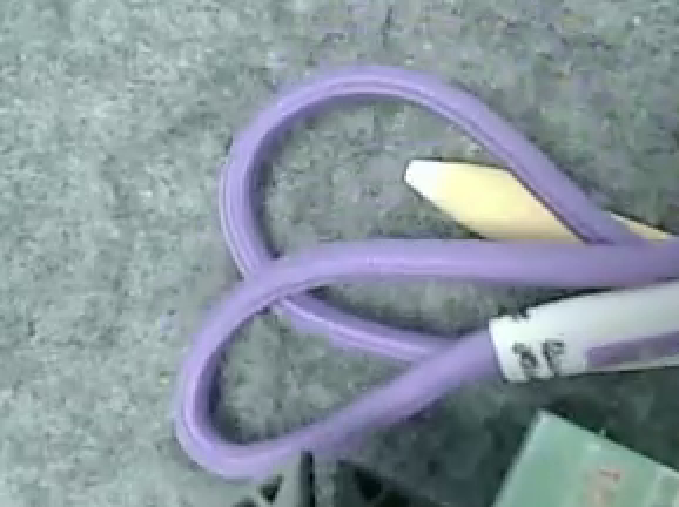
What distance is the spot at [334, 278] from the camera at? Measure in meters.
Approx. 0.160m
What distance is the spot at [120, 491] from the camera at? Measure in meters.
Approx. 0.158m
What distance is the spot at [433, 195] from the camera at? Measure in meters.
Approx. 0.165m
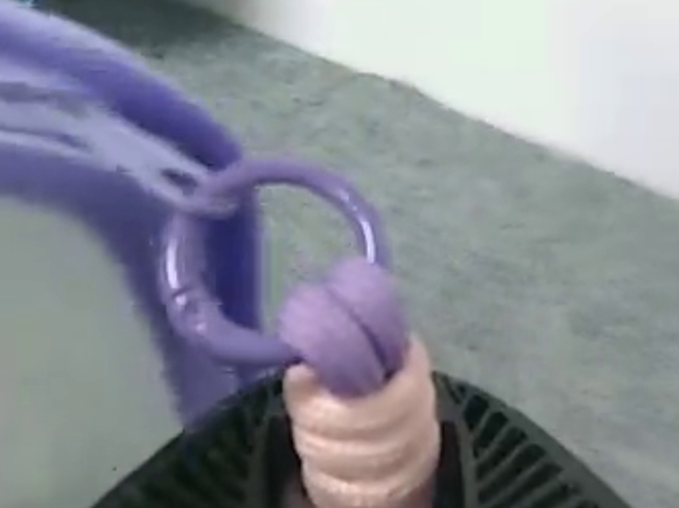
What distance is the spot at [601, 256] from the camera at? Measure in meters.
Approx. 0.398m
What distance is the spot at [518, 307] from the camera at? Measure in meters.
Approx. 0.371m
What distance is the spot at [663, 239] from the camera at? Measure in meters.
Approx. 0.410m
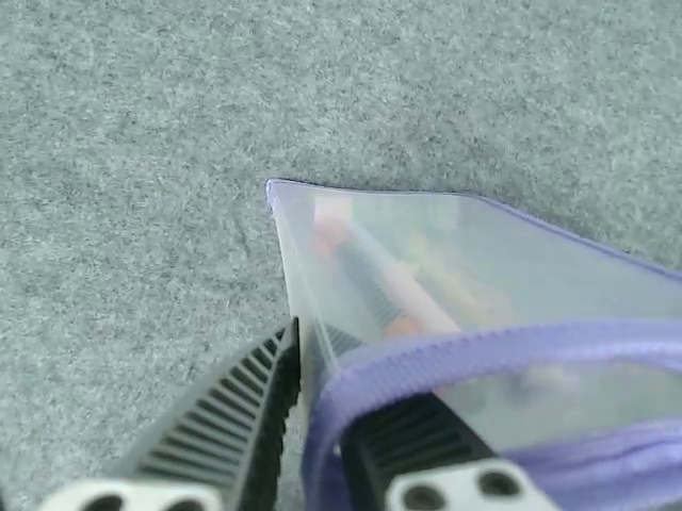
What distance is the spot at [102, 259] from the camera at? Measure in meters.
Approx. 0.264m
What distance is the spot at [571, 183] from the camera at? Measure in meters.
Approx. 0.318m
What distance is the spot at [189, 214] from the camera at? Measure in meters.
Approx. 0.274m
